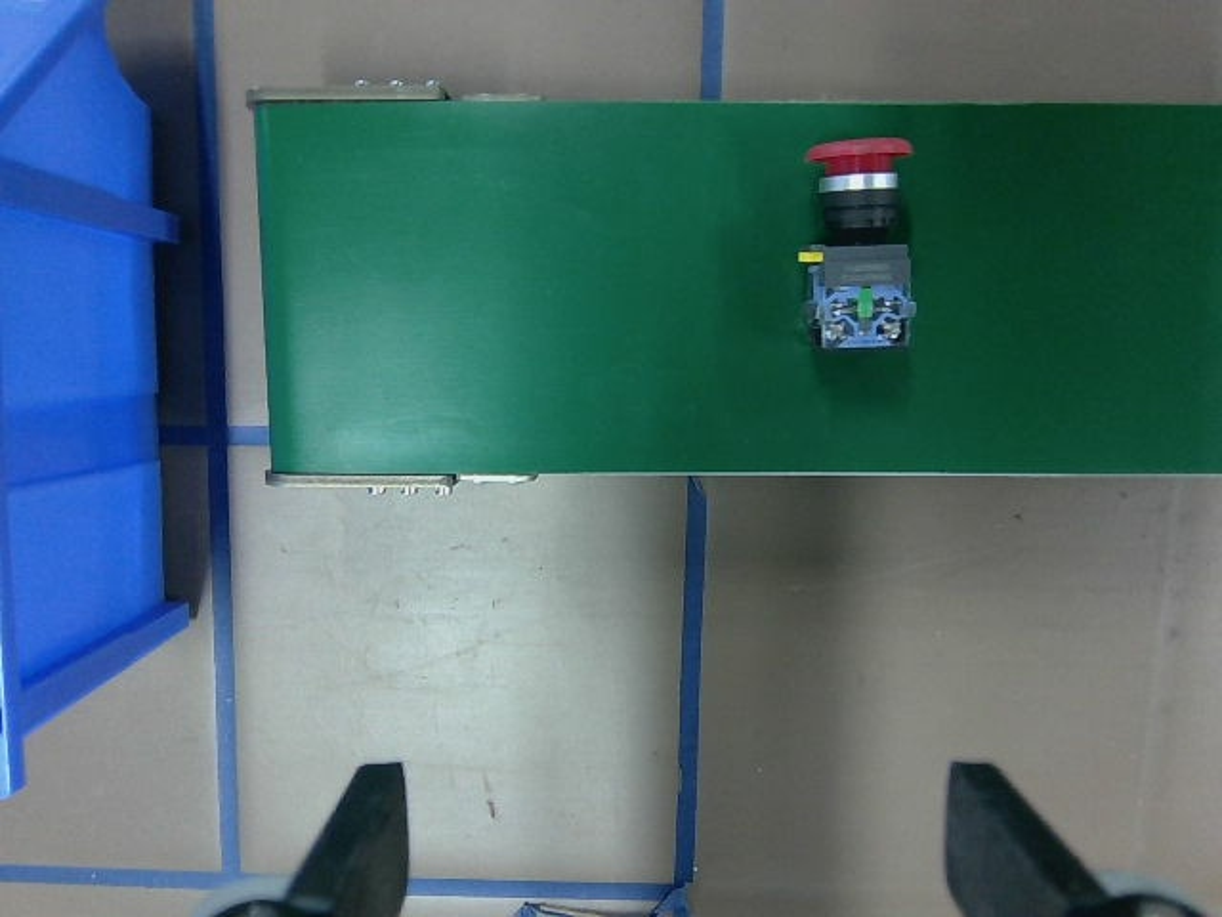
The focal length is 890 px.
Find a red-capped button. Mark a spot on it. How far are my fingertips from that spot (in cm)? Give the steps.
Where the fingertips would meet: at (684, 779), depth ~ 16.0 cm
Red-capped button: at (871, 153), depth ~ 34.4 cm
Forward = object depth - fingertip depth = 34.4 - 16.0 = 18.4 cm
Right of the fingertips ~ 8.7 cm
Down from the fingertips ~ -17.7 cm
Straight-line distance = sqrt(forward**2 + right**2 + down**2) = sqrt(18.4**2 + 8.7**2 + (-17.7)**2) = 27.0 cm
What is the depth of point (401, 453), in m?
0.370
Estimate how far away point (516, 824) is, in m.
0.466
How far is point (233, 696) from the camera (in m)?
0.458
